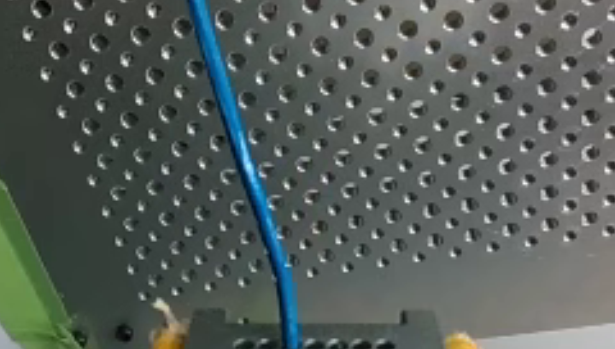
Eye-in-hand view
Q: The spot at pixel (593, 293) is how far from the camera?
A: 43.5 cm or so.
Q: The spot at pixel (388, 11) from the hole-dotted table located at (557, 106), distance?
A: They're about 9.4 cm apart.
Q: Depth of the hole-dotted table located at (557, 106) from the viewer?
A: Roughly 37.4 cm from the viewpoint.
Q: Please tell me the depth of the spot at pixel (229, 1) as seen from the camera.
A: About 35.2 cm from the camera.
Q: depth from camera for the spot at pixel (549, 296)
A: 43.6 cm.
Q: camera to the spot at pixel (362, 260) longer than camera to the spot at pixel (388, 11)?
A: yes
